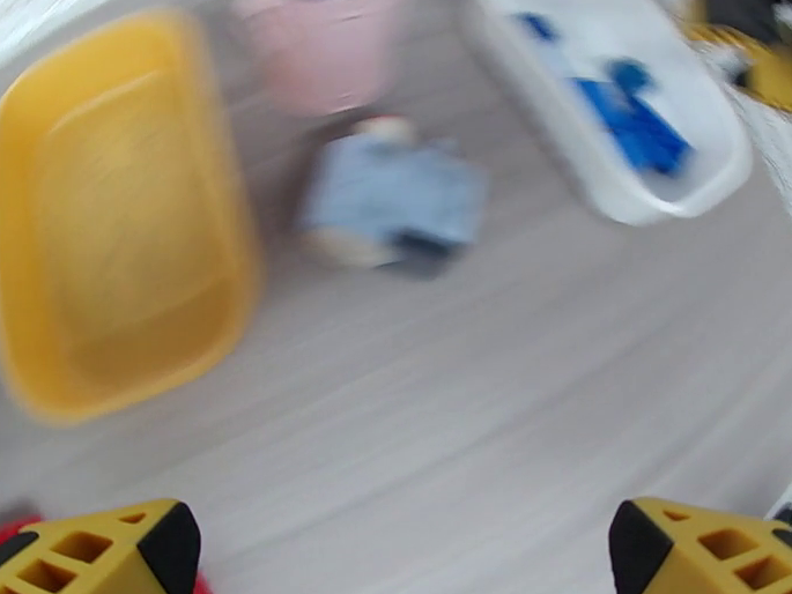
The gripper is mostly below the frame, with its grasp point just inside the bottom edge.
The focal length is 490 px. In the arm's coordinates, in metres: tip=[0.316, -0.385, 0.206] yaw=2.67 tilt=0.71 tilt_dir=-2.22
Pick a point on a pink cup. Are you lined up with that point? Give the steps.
Pink cup: pixel (323, 47)
Spot straight below the gripper: (339, 461)
Error right in the image ≈ -0.022 m
Error up in the image ≈ 0.223 m
Image right, in the arm's axes = (cos(yaw), sin(yaw)) = (cos(2.67), sin(2.67)) = (-0.891, 0.454)
Image up, in the arm's axes = (-sin(yaw), cos(yaw)) = (-0.454, -0.891)
Move = error right × image right + error up × image up = -0.022 × (-0.891, 0.454) + 0.223 × (-0.454, -0.891) = (-0.082, -0.209) m
Target = tip + move = (0.316, -0.385) + (-0.082, -0.209) = (0.234, -0.594) m
Distance to move = √((-0.082)² + (-0.209)²) = 0.225 m
Lined up (within 0.02 m)? 0.225 ≥ 0.02, so no
